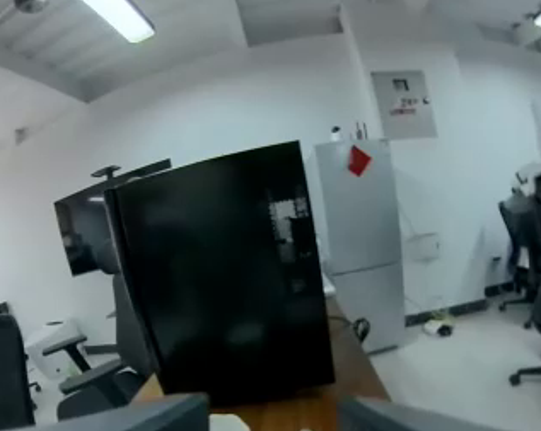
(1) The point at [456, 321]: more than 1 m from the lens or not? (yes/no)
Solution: yes
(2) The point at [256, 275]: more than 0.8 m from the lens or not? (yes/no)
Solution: no
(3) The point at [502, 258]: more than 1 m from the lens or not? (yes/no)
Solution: yes
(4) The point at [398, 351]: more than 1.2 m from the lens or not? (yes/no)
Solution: yes
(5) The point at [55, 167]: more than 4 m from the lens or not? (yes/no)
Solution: no
